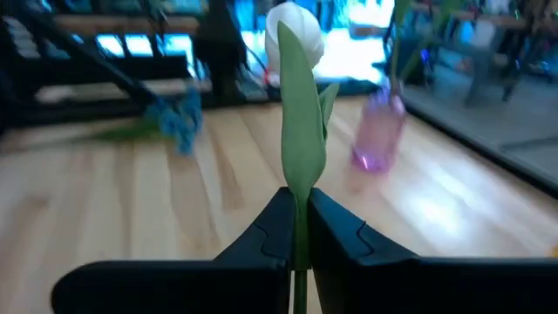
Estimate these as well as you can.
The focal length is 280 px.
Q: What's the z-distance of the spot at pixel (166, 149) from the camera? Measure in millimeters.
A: Approximately 434 millimeters.
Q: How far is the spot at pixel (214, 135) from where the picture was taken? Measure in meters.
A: Approximately 0.481 meters.
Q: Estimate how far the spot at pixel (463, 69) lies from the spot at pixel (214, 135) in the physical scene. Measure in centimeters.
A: Approximately 354.9 centimeters.
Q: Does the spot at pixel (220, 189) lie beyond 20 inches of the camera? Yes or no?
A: No.
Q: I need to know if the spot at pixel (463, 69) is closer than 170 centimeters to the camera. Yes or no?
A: No.
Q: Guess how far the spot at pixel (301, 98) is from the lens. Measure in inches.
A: Approximately 4.3 inches.
